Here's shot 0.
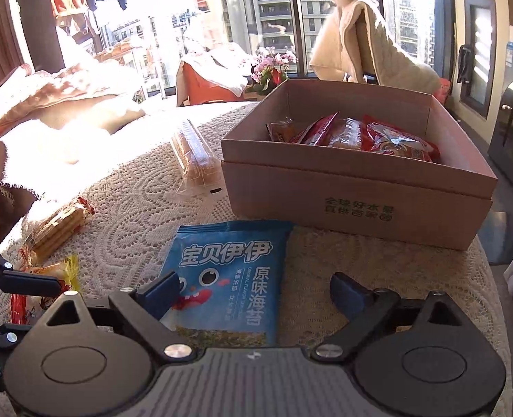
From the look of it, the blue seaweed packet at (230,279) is 14.7 cm from the camera.
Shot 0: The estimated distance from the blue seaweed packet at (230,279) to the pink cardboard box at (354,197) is 9.5 cm.
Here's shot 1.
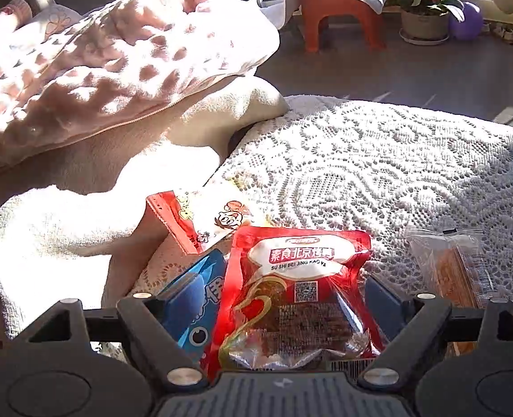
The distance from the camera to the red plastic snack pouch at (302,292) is 18.5 cm.
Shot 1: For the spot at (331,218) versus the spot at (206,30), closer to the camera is the spot at (206,30).
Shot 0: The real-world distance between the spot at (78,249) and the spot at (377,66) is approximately 146.9 cm.
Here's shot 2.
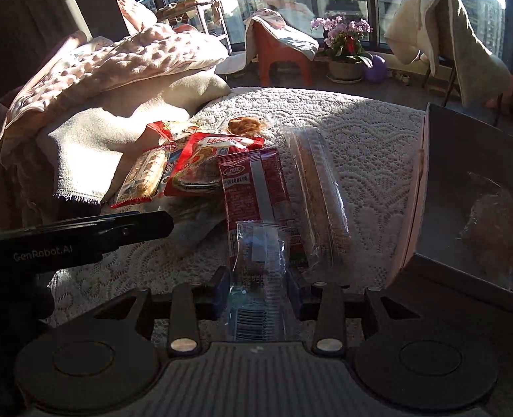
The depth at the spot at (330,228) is 17.9 cm.
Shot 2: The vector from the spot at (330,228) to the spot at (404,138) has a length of 19.1 cm.
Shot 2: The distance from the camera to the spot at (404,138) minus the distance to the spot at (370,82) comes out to -124.0 cm.
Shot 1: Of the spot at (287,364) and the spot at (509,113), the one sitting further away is the spot at (509,113).
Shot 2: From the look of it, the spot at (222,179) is 23.5 cm from the camera.
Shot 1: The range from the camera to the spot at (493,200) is 20.5 cm.
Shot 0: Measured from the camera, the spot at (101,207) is 25.1 cm away.
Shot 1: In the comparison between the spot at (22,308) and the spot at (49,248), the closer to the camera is the spot at (22,308).
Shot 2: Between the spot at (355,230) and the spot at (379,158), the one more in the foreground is the spot at (355,230).
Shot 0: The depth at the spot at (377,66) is 111.6 cm.
